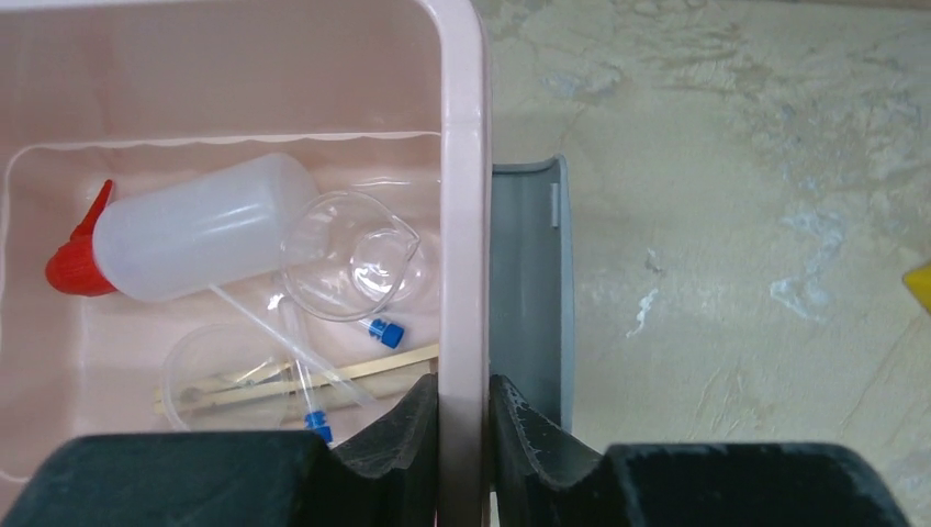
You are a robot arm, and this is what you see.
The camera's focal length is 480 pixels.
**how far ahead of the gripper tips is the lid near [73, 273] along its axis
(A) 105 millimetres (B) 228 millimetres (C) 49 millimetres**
(A)

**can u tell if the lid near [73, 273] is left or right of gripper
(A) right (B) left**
(B)

